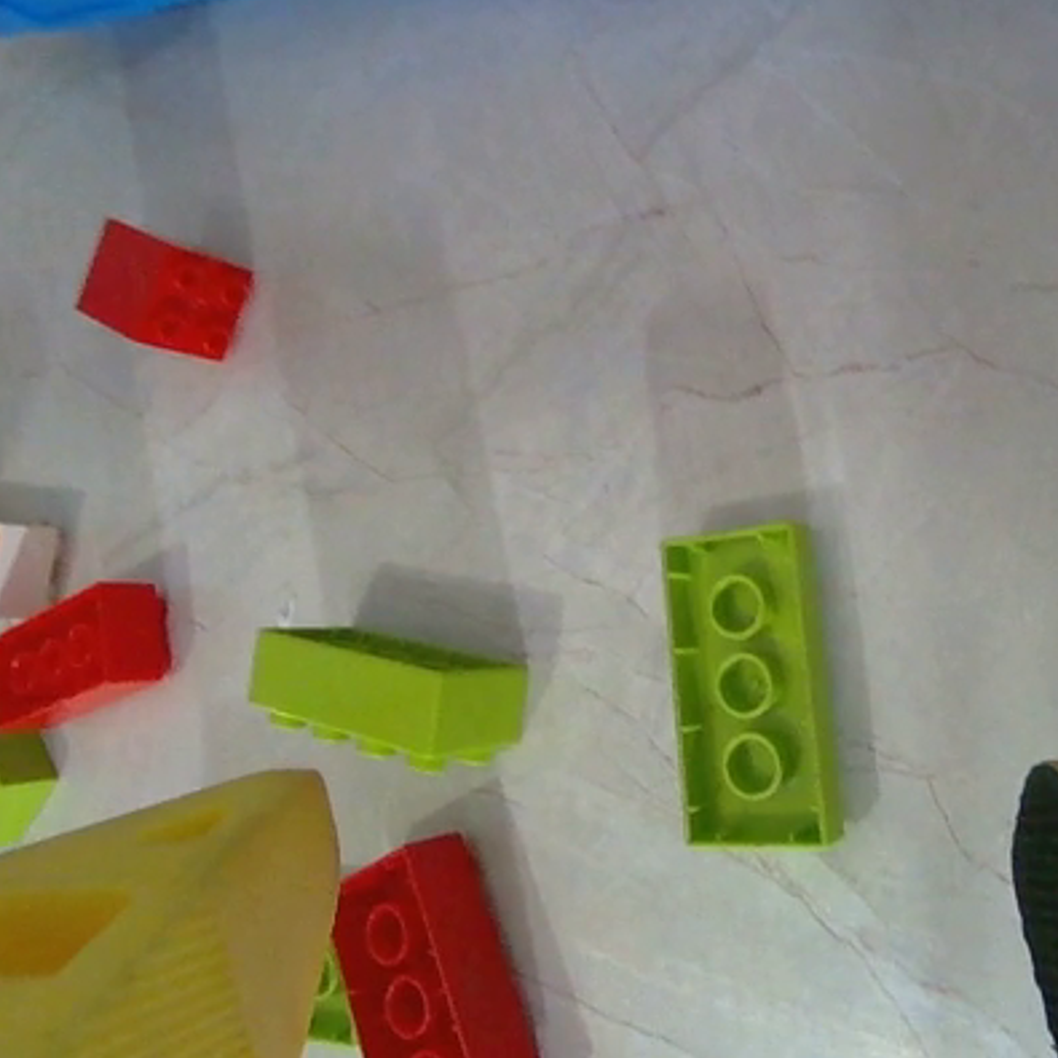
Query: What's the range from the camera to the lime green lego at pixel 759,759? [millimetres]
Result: Roughly 215 mm
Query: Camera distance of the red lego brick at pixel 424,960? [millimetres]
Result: Roughly 240 mm
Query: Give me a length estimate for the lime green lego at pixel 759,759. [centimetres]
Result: Roughly 6.3 cm
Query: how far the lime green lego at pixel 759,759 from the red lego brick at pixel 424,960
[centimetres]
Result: Roughly 9.5 cm
